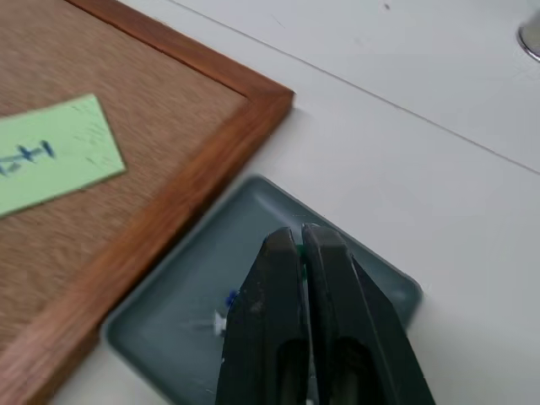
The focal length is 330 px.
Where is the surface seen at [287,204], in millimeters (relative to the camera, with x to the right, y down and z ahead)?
(10, 0, 154)

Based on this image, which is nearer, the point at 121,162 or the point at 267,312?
the point at 267,312

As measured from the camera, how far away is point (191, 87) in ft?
0.575

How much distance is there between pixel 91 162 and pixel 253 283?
112 millimetres

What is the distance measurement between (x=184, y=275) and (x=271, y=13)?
21.4 cm

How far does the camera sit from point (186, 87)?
175 millimetres

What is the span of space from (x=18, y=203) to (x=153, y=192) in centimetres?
5.4

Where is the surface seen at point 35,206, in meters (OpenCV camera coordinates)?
(-0.094, 0.001, 0.134)

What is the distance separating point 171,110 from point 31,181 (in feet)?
0.229

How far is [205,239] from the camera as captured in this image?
0.143m

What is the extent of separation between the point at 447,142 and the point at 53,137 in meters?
0.219

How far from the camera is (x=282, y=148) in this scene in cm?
18.1

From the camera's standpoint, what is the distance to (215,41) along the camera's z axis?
224mm

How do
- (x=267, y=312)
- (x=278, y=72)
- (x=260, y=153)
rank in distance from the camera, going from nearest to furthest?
(x=267, y=312), (x=260, y=153), (x=278, y=72)

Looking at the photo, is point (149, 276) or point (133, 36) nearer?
point (149, 276)

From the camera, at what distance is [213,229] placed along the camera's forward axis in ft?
0.479

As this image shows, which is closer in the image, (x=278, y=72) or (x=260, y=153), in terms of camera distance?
(x=260, y=153)

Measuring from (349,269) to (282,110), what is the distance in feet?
0.405

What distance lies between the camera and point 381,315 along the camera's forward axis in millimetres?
64

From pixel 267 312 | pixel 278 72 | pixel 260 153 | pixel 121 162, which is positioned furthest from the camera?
pixel 278 72

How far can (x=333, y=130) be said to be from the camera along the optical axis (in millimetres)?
196

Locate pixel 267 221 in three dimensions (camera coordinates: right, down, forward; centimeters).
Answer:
(0.1, 0.8, 15.1)

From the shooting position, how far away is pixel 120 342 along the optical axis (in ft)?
0.395
